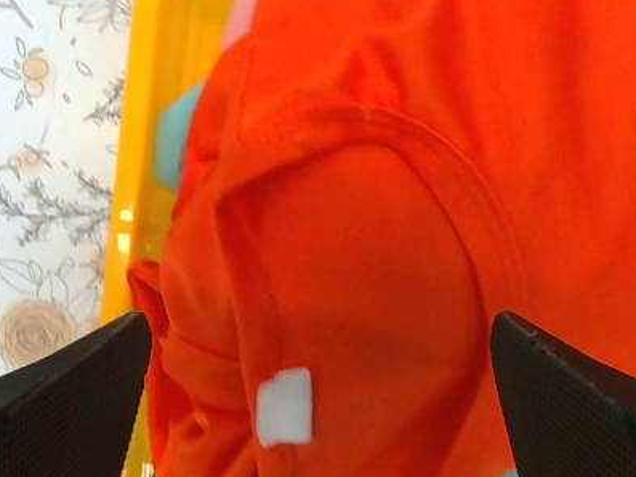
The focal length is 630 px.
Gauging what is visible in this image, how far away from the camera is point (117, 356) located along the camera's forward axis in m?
0.128

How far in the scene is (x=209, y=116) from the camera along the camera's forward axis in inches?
10.21

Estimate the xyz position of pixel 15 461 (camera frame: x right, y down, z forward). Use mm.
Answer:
(-42, 31, 86)

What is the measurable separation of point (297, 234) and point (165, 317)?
3.56 inches

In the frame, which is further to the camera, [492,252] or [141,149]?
[141,149]

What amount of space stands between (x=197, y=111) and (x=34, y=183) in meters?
0.116

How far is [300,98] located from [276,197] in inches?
1.18

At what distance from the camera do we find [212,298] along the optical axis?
202 mm

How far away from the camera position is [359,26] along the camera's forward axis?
19.2cm

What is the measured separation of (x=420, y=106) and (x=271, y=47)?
0.052m

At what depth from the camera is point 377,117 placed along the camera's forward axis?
18.3cm

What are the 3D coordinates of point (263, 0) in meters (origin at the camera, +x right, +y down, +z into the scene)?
(-0.018, -0.079, 0.209)

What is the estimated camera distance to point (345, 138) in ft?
0.608

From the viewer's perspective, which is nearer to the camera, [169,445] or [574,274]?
[574,274]

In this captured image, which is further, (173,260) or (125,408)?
(173,260)

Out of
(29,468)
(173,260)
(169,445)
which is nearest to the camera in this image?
(29,468)

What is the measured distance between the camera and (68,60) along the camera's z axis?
1.072ft

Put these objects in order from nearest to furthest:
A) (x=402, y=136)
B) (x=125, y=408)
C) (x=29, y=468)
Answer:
(x=29, y=468) → (x=125, y=408) → (x=402, y=136)

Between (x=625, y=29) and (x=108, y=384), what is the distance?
187mm

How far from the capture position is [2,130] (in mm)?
324

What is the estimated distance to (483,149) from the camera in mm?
187

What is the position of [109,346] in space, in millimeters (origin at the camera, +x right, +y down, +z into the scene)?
(-41, 21, 123)

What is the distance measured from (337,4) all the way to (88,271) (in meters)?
0.201
